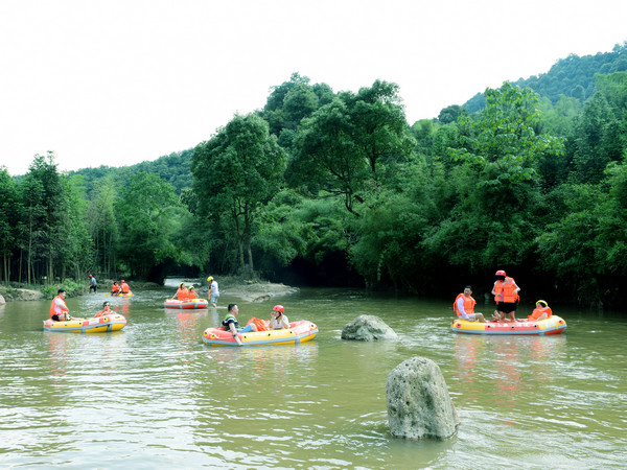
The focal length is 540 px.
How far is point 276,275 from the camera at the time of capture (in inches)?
2032

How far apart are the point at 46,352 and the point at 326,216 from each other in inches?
1259

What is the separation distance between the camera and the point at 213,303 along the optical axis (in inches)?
1007

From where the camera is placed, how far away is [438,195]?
29047mm

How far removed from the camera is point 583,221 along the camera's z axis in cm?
2050

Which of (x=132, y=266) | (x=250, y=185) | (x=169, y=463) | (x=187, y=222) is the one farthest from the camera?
(x=132, y=266)

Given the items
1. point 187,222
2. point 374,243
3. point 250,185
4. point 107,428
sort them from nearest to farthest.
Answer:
point 107,428, point 374,243, point 250,185, point 187,222

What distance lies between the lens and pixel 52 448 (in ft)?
21.0

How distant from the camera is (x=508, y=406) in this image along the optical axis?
7938 mm

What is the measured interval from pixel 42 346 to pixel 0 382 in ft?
15.5

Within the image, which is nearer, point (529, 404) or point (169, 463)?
point (169, 463)

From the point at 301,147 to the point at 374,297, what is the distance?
35.0 feet

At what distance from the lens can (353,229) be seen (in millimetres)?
38344

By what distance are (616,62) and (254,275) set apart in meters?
55.3

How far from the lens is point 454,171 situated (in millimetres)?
28422

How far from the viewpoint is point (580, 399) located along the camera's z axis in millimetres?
8344

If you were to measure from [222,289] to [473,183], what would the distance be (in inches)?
779

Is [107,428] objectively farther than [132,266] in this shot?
No

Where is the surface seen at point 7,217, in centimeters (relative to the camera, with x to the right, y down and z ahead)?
(-1951, -110, 3438)

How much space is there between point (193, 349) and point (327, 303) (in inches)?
583

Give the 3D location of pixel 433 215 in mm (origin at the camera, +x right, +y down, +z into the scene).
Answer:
(6423, -1038, 28906)

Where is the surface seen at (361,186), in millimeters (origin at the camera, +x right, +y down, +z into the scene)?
(3198, -3269, 36219)

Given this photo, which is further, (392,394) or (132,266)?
(132,266)
